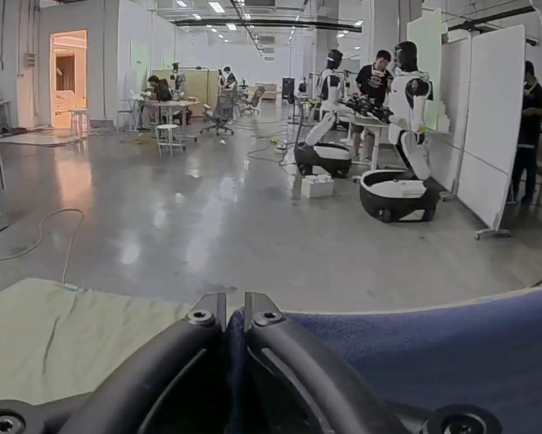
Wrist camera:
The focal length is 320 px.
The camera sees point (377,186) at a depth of 2.8 m.
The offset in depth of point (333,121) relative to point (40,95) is -1.8 m.
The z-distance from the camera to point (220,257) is 2.2 m.
